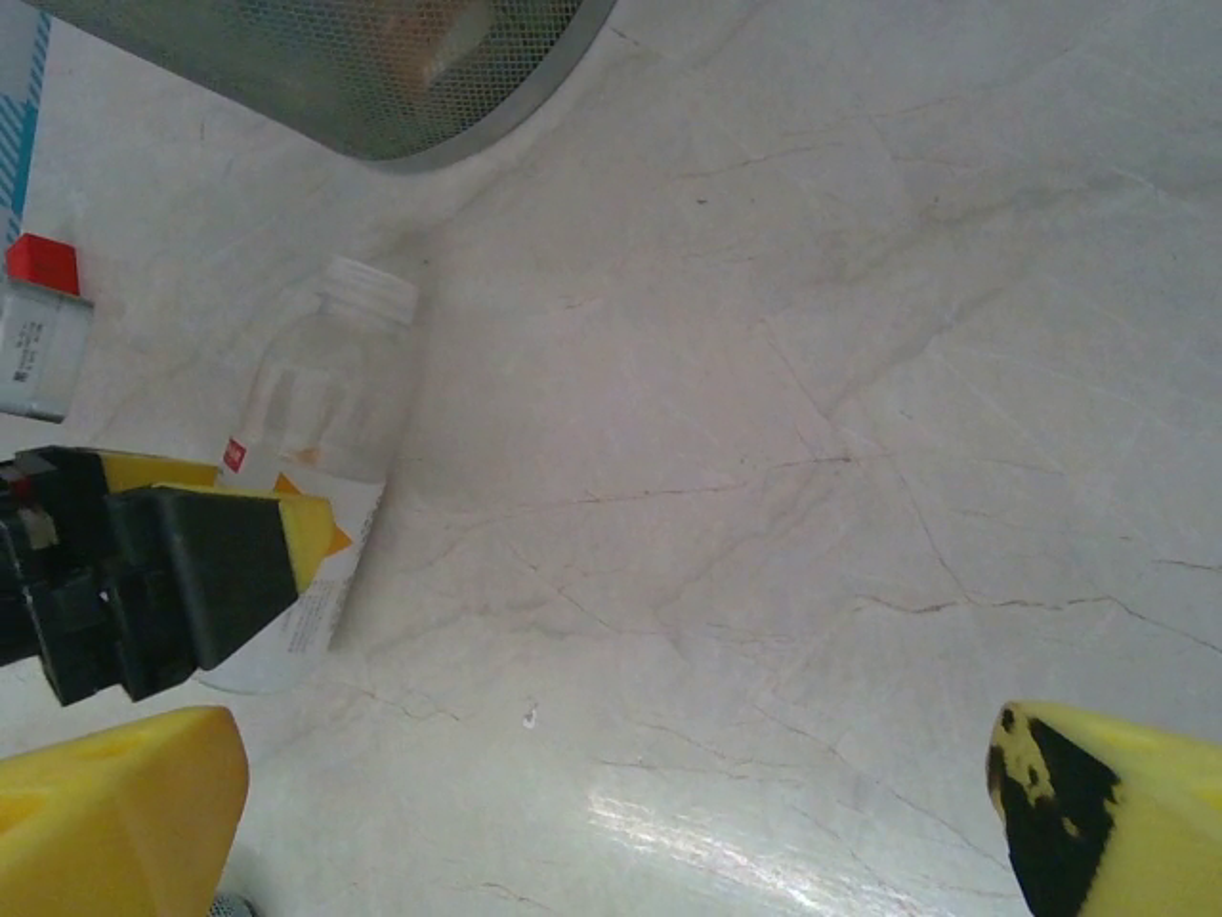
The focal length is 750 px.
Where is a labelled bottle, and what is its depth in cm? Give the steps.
Pixel: (325, 419)
Opposite edges: (226, 454), (376, 506)
Size in pixels = sqrt((376 - 226)^2 + (506 - 454)^2) = 159 px
Physical size: about 6.3 cm
Distance from the camera = focal length * physical size / size in pixels = 750 * 6.3 / 159 = 29.7 cm
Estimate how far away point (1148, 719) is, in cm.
20.2
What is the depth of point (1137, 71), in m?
0.22
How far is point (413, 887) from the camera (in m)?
0.32
